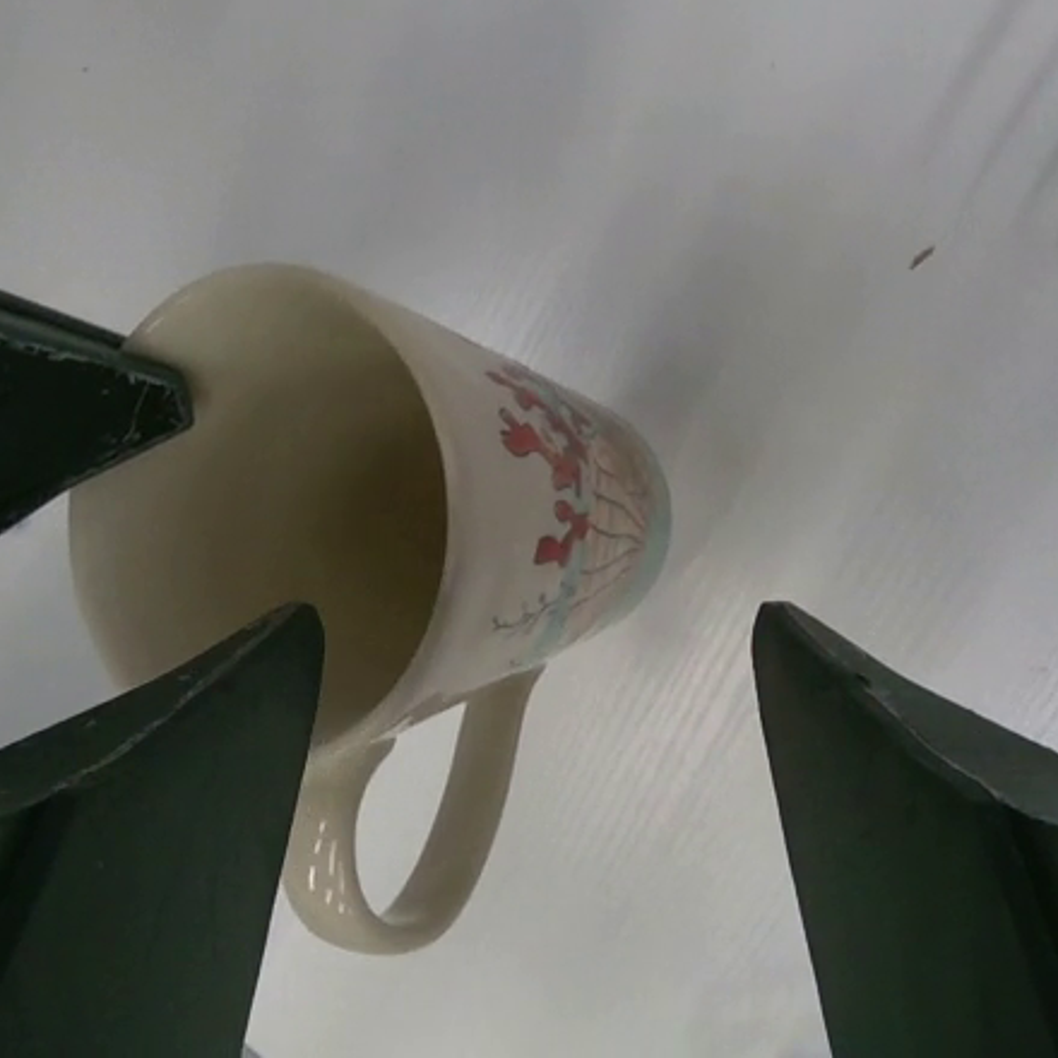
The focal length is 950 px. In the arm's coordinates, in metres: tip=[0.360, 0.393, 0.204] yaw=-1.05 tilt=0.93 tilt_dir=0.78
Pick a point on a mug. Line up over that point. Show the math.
Mug: at (373, 470)
Going straight down, the gripper lands at: (715, 557)
Error right in the image ≈ -0.068 m
Error up in the image ≈ 0.026 m
Image right, in the arm's axes = (cos(yaw), sin(yaw)) = (cos(-1.05), sin(-1.05)) = (0.498, -0.867)
Image up, in the arm's axes = (-sin(yaw), cos(yaw)) = (0.867, 0.498)
Move = error right * image right + error up * image up = -0.068 * (0.498, -0.867) + 0.026 * (0.867, 0.498) = (-0.011, 0.072) m
Goal = tip + move = (0.360, 0.393) + (-0.011, 0.072) = (0.349, 0.465) m
Length of the move = sqrt((-0.011)^2 + 0.072^2) = 0.073 m
Lined up to begin with (within 0.02 m)? 0.073 >= 0.02, so no
